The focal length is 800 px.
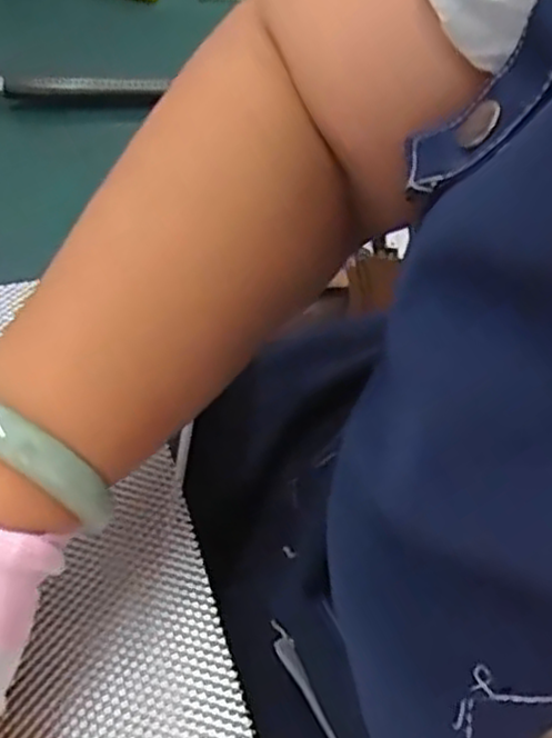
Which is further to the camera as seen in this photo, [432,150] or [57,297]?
[57,297]

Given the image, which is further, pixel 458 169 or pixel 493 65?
pixel 493 65

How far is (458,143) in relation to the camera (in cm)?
22.5

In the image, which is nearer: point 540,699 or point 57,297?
point 540,699

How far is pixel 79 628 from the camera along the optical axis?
30.2 cm

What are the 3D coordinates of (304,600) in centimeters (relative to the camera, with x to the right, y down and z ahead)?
(1.2, 9.6, 33.3)

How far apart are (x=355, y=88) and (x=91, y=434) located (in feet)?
0.486

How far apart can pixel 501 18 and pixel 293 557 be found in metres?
0.243

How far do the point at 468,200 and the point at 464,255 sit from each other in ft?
0.046

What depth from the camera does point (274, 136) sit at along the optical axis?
11.11 inches

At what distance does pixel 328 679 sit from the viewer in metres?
0.314

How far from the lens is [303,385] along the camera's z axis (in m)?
0.484

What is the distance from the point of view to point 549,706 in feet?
0.533

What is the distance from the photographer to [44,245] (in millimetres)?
662

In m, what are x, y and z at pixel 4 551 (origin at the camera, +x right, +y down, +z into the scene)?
(-0.083, 0.056, 0.248)

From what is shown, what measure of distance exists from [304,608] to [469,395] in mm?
166

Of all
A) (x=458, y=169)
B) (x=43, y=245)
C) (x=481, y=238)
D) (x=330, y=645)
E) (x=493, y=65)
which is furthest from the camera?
(x=43, y=245)

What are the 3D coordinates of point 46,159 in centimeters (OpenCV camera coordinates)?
(-16.6, -15.1, 58.7)

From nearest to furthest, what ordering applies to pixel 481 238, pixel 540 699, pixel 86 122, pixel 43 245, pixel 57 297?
pixel 540 699 < pixel 481 238 < pixel 57 297 < pixel 86 122 < pixel 43 245

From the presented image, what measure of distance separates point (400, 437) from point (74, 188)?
0.449 m

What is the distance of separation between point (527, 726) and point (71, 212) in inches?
21.63

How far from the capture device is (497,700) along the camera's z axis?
0.172 m

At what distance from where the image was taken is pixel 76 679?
293 millimetres
